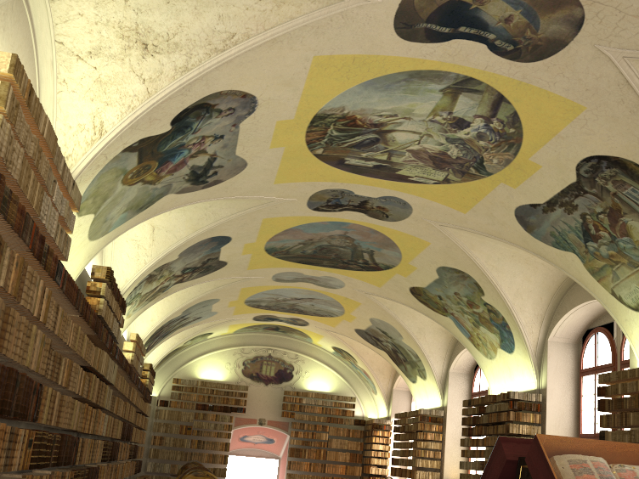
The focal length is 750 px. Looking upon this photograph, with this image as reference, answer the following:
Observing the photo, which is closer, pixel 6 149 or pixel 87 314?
pixel 6 149

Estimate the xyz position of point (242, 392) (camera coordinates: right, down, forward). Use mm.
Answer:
(-3500, 6995, 34308)

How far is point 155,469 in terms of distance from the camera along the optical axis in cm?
3281

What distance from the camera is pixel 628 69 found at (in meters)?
10.2

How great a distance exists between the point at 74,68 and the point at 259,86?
2.62 m

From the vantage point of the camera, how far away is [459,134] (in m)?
13.3

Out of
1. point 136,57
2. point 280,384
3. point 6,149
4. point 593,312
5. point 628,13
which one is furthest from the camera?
point 280,384

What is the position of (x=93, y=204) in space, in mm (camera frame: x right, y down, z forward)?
(-3487, -537, 11870)

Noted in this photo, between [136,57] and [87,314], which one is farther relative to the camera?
[87,314]

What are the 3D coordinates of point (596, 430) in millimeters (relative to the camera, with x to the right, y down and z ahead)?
(6750, 4640, 17834)

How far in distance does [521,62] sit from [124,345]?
1460 centimetres

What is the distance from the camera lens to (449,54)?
10.9 meters

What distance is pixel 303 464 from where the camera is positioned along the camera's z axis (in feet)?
111

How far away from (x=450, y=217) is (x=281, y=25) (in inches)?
322

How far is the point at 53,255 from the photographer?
9110 millimetres

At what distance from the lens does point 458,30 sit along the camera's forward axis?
1033 cm

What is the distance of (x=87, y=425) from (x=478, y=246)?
959 centimetres

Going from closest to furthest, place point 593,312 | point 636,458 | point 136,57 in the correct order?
point 636,458 → point 136,57 → point 593,312

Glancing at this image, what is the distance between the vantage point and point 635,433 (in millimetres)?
13128

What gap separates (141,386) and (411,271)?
34.4 feet

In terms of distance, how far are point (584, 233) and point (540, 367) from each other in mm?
6133

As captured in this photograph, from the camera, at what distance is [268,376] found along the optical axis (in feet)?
117

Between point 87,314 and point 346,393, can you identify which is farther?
point 346,393
